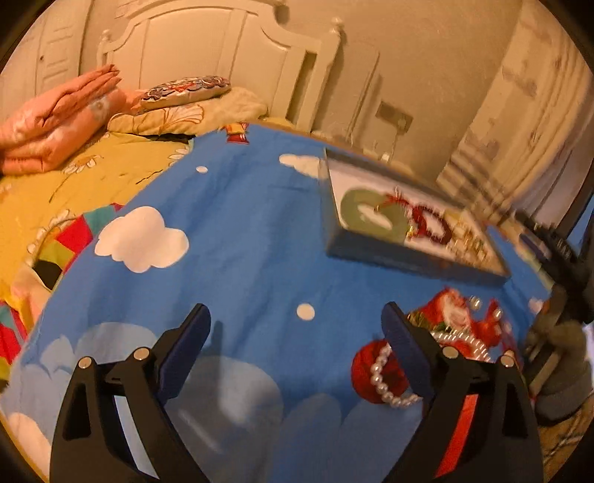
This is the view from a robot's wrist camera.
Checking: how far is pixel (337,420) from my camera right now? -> 10 cm
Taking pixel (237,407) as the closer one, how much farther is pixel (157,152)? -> 46 cm
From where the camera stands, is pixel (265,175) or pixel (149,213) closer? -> Pixel (149,213)
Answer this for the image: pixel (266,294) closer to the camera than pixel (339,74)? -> Yes
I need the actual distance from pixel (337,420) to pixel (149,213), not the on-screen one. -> 20 cm
